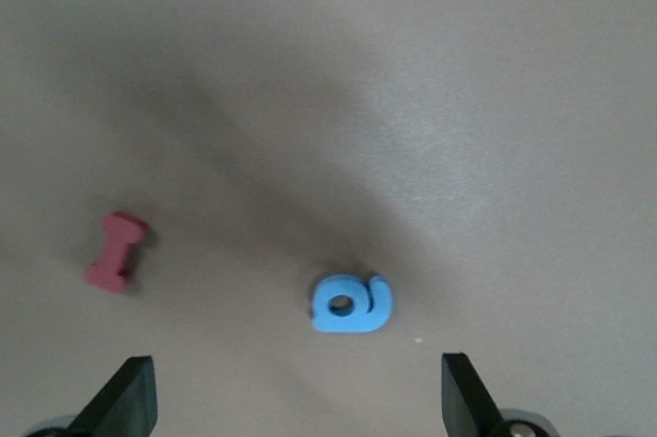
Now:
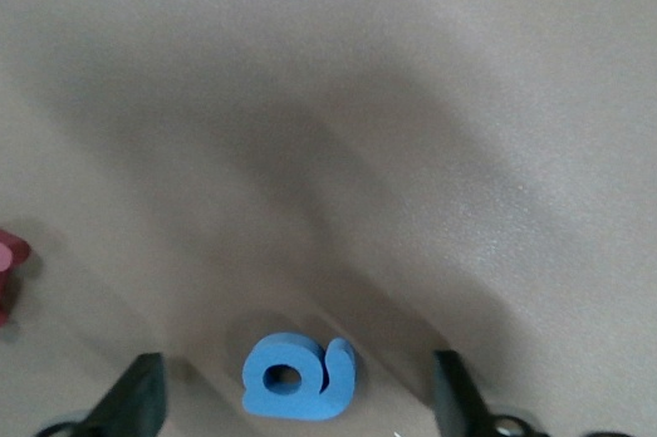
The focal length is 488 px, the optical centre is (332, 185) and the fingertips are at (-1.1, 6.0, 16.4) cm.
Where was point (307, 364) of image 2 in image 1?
[358, 293]
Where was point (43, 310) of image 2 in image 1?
[160, 270]
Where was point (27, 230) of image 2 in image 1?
[146, 213]
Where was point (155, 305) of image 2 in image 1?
[244, 262]
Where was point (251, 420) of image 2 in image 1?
[321, 335]
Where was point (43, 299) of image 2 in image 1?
[159, 262]
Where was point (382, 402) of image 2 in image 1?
[409, 317]
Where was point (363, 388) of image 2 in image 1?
[397, 307]
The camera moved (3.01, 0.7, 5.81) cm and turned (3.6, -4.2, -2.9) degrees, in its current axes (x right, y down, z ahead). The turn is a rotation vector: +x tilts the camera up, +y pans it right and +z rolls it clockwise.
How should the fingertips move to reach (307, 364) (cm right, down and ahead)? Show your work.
Match in image 1: (358, 293)
Lens distortion: small
Corrected for the turn = (358, 293) rotated by (-3.6, 4.2, 2.9) degrees = (388, 329)
Shift in x = 388 - 307 = 81 px
Pixels from centre = 388 - 332 = 56 px
Depth = (focal length * move right - pixels from centre * move ahead) / shift = (488 * 3.01 - 56 * 5.81) / 81 = (1468.88 - 325.36) / 81 = 1143.52 / 81 = 14.1 cm
Right of the camera = (x - centre x) * depth / focal length = (307 - 332) * 14.1 / 488 = -0.7 cm
Down from the camera = (y - centre y) * depth / focal length = (364 - 185) * 14.1 / 488 = 5.2 cm
From the fingertips = (right, down, depth) - fingertips = (-0.7, 5.2, 14.1) - (-1.1, 6.0, 16.4) = (0.4, -0.8, -2.3) cm
Is that point where the fingertips would close? maybe
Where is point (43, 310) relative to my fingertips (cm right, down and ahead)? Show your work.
Match in image 1: (160, 270)
Lens distortion: small
Corrected for the turn = (160, 270) rotated by (-3.6, 4.2, 2.9) degrees = (193, 292)
Shift in x = 193 - 43 = 150 px
Pixels from centre = 193 - 332 = -139 px
Depth = (focal length * move right - pixels from centre * move ahead) / shift = (488 * 3.01 - (-139) * 5.81) / 150 = (1468.88 - (-807.59)) / 150 = 2276.47 / 150 = 15.2 cm
Right of the camera = (x - centre x) * depth / focal length = (43 - 332) * 15.2 / 488 = -9.0 cm
Down from the camera = (y - centre y) * depth / focal length = (310 - 185) * 15.2 / 488 = 3.9 cm
From the fingertips = (right, down, depth) - fingertips = (-9.0, 3.9, 15.2) - (-1.1, 6.0, 16.4) = (-7.9, -2.1, -1.2) cm
Is that point where the fingertips would close? no
